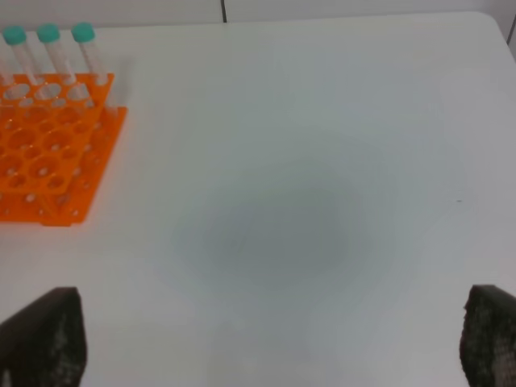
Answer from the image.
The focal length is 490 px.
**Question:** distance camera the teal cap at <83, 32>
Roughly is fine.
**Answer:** 47 centimetres

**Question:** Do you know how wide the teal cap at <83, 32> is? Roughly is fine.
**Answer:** 2 centimetres

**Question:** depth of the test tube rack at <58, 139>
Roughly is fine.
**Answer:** 47 centimetres

